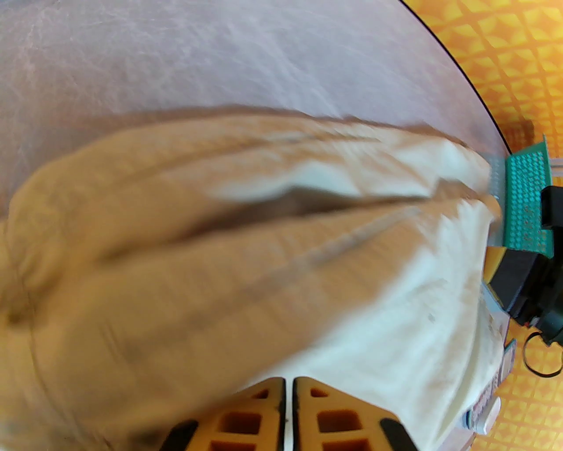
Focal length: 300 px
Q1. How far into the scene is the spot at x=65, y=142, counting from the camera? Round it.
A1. 3 in

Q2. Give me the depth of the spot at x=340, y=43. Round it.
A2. 6 in

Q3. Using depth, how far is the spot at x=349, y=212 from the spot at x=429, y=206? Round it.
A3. 3 in

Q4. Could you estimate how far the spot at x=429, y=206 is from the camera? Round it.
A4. 7 in

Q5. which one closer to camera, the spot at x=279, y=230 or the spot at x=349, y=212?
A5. The spot at x=279, y=230

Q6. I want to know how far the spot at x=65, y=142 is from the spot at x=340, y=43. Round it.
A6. 7 in

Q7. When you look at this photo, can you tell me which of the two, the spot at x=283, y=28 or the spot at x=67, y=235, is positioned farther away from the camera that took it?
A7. The spot at x=283, y=28

